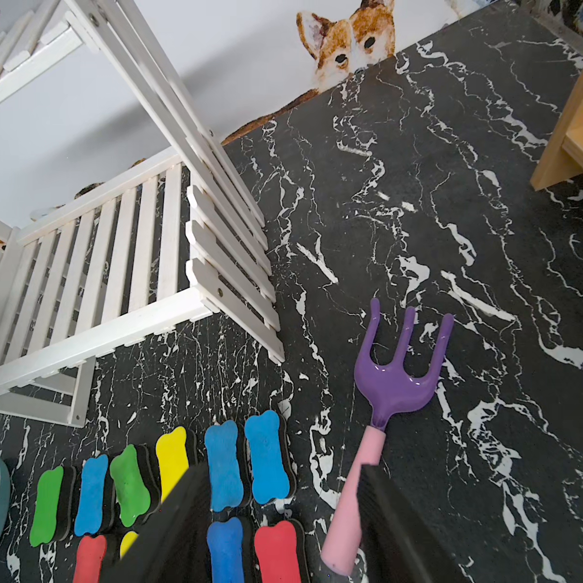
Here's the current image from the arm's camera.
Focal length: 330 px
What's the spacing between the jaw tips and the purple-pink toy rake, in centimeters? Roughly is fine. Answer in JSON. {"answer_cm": 22}
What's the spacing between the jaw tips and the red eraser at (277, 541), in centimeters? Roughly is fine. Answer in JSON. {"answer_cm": 22}
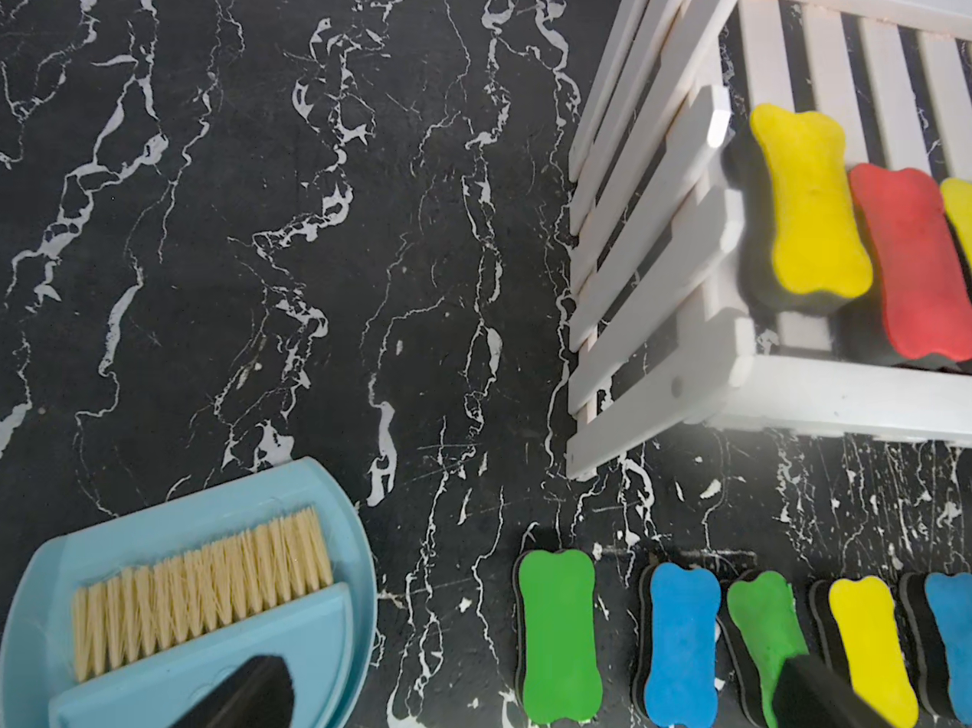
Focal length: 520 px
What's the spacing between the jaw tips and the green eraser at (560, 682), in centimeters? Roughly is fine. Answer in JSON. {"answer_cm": 17}
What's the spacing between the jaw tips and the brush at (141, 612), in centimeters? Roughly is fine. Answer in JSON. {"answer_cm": 22}
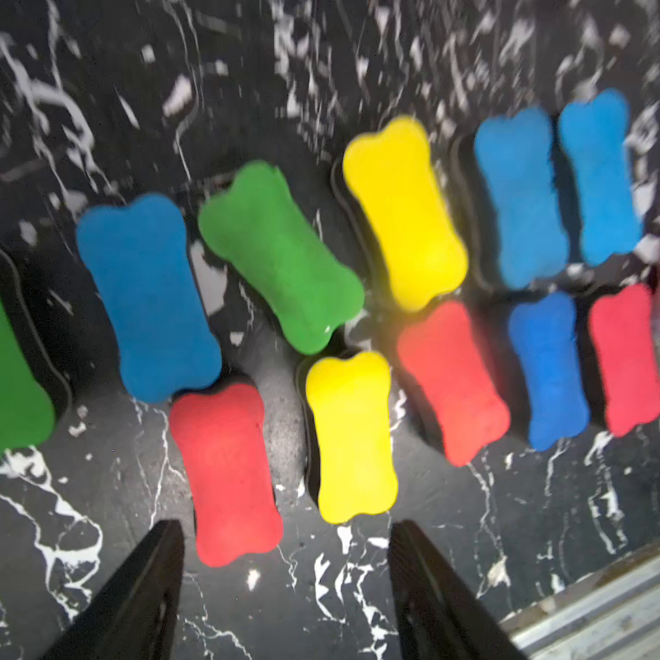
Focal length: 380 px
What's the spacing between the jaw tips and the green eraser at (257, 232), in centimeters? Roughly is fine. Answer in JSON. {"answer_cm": 10}
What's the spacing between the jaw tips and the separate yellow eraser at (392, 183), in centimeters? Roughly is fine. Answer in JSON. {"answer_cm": 13}
